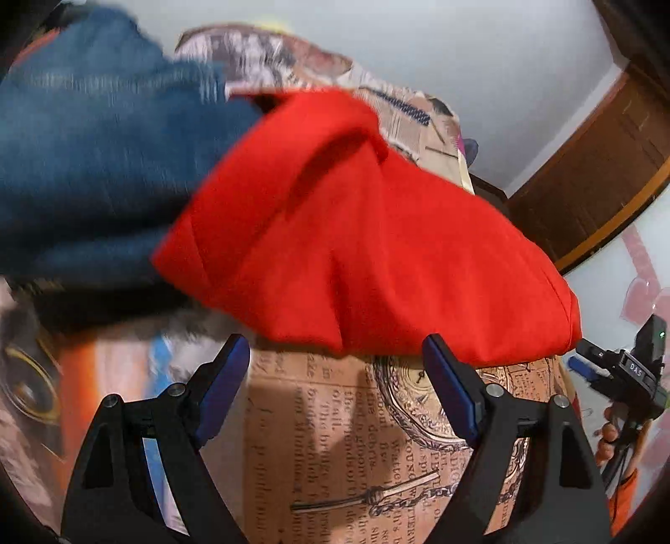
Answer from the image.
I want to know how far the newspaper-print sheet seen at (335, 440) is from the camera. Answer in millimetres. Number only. 136
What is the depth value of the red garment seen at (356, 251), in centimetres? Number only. 14.8
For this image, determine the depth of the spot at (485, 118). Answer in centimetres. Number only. 125.1
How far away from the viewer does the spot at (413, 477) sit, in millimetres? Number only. 123
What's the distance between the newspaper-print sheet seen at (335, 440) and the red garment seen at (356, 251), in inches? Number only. 4.6
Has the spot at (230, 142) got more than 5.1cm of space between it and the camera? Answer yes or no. yes
